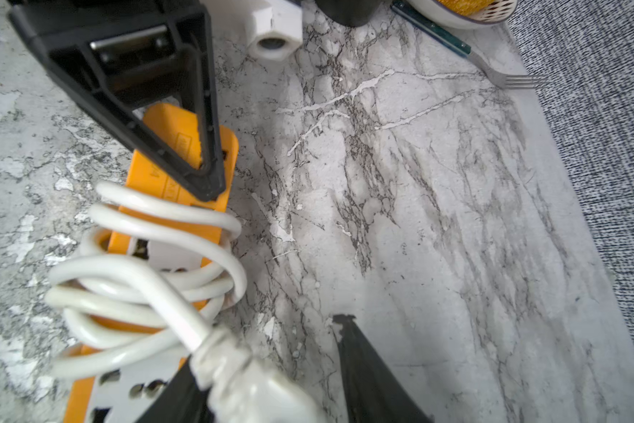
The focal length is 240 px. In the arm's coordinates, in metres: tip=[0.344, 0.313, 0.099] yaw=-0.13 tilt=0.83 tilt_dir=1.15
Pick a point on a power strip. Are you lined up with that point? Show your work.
Power strip: pixel (149, 170)
Going straight down, the gripper lands at: (250, 314)
Error right in the picture ≈ -0.066 m
Error up in the picture ≈ 0.071 m
Picture right, in the arm's axes = (cos(yaw), sin(yaw)) = (cos(-0.13), sin(-0.13)) = (0.992, -0.130)
Picture up, in the arm's axes = (-sin(yaw), cos(yaw)) = (0.130, 0.992)
Move = error right × picture right + error up × picture up = -0.066 × (0.992, -0.130) + 0.071 × (0.130, 0.992) = (-0.056, 0.079) m
New position = tip + move = (0.344, 0.313) + (-0.056, 0.079) = (0.288, 0.392) m
Length of the move = √((-0.056)² + 0.079²) = 0.097 m
Lined up (within 0.02 m)? 0.097 ≥ 0.02, so no
